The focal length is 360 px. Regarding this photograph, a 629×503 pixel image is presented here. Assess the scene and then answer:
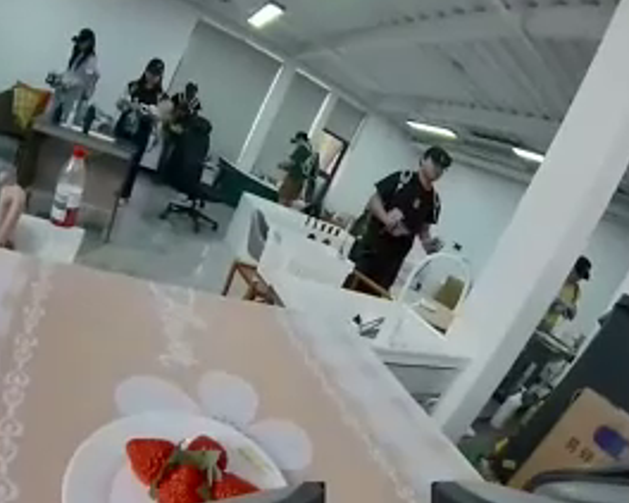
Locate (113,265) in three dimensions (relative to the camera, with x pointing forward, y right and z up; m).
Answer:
(2.513, -1.456, -0.071)

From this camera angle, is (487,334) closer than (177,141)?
Yes

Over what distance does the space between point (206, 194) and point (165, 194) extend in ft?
3.10

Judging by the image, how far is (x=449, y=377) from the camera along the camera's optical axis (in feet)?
4.23

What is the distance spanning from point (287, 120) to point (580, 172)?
482.9 centimetres

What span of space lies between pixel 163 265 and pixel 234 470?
2.83 metres

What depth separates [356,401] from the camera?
0.40m

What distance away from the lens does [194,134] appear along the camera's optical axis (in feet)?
13.05

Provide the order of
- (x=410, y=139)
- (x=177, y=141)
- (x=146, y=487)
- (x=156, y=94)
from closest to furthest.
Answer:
1. (x=146, y=487)
2. (x=156, y=94)
3. (x=177, y=141)
4. (x=410, y=139)

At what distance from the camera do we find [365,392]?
17.06 inches

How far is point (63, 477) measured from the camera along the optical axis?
186mm

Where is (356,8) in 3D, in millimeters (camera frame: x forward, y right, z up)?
(3544, 357, 2600)

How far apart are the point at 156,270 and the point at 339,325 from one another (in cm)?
247.1

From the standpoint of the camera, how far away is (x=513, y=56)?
2.89 metres

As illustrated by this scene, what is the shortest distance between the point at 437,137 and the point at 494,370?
14.572 feet

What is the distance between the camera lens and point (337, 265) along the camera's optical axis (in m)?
1.57

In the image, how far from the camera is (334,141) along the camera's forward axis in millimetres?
5134

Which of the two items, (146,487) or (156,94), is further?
(156,94)

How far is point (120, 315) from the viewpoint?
375 mm

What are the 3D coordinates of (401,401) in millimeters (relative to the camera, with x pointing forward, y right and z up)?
(439, 112, -199)

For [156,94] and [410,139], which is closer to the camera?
[156,94]

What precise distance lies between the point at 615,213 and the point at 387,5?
3.78 metres

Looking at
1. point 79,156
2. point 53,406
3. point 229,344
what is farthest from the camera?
point 79,156
